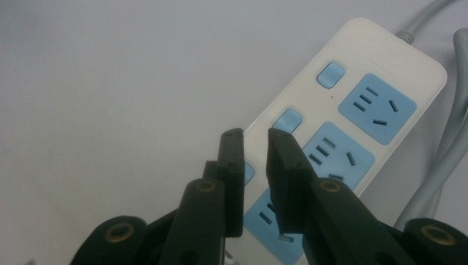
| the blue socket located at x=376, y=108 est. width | 3 centimeters |
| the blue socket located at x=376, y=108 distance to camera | 14 centimeters |
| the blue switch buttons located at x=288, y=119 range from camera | 14 centimeters |
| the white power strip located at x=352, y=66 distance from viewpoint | 15 centimeters |
